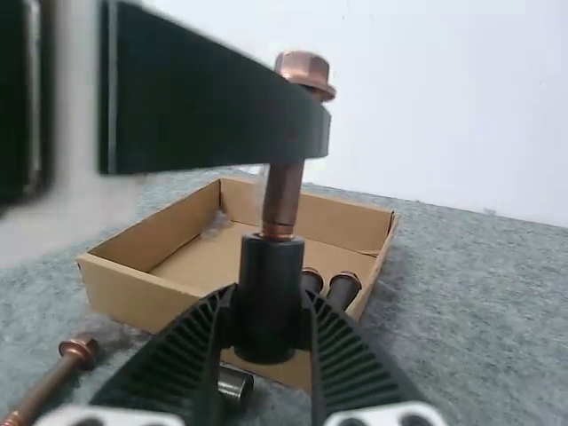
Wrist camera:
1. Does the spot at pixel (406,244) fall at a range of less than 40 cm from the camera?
yes
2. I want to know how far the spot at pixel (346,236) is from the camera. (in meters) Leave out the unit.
0.314
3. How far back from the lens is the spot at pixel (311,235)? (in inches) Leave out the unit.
12.9
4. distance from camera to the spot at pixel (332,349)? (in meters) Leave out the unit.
0.094
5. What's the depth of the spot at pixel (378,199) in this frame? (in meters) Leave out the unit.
0.428
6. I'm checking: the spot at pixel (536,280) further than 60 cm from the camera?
no
